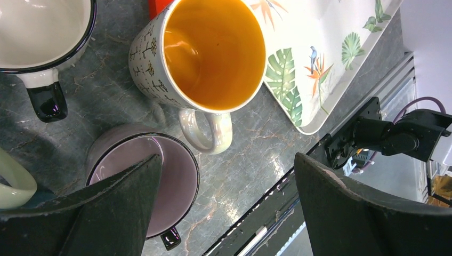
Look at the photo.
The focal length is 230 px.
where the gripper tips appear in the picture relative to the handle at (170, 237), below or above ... above
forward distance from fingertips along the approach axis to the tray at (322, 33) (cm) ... 28.5
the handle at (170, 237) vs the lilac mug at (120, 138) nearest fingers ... lilac mug
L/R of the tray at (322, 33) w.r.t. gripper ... right
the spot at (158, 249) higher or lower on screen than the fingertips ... lower
